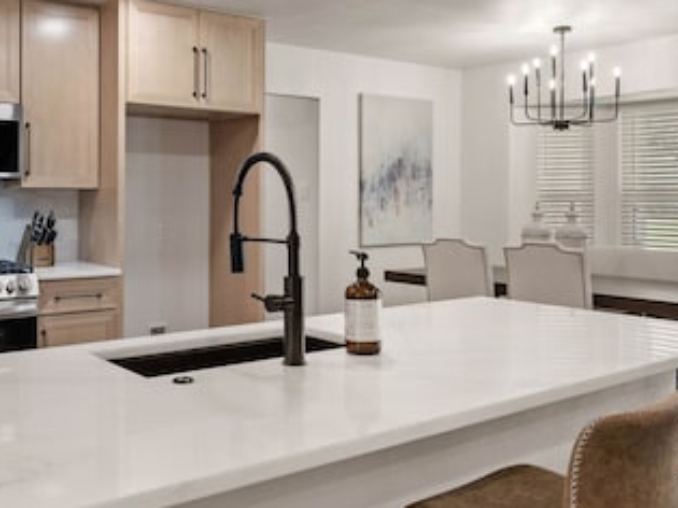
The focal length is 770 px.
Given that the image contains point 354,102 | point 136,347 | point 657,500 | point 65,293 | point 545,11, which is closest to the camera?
point 657,500

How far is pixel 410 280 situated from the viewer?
4.84 m

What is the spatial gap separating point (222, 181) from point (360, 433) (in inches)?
138

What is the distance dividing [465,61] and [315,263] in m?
1.95

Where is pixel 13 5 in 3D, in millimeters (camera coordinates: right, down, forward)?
(-1621, -1239, 3634)

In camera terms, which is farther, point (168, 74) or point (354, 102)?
point (354, 102)

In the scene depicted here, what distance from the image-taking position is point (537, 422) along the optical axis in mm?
2032

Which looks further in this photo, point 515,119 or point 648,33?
point 515,119

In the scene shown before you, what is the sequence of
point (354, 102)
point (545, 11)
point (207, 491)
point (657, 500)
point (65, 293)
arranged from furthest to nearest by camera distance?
1. point (354, 102)
2. point (545, 11)
3. point (65, 293)
4. point (657, 500)
5. point (207, 491)

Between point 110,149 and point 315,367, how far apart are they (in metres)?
2.50

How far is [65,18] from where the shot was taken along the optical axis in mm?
3817

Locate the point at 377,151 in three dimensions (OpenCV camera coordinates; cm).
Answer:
(28, -77, 571)

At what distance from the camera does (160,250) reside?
4.62 m

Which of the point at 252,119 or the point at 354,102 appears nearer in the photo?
the point at 252,119

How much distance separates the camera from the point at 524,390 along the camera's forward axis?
1.62 m

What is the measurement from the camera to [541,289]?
4084mm

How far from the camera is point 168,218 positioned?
464cm

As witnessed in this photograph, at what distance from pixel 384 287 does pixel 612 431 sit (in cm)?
459

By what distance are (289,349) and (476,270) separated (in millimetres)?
2664

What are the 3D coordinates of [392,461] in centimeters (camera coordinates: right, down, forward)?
(11, 44, 168)

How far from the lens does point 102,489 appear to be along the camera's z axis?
3.35ft

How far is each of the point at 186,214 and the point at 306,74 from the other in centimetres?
136

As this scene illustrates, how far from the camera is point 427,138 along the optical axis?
6053 mm
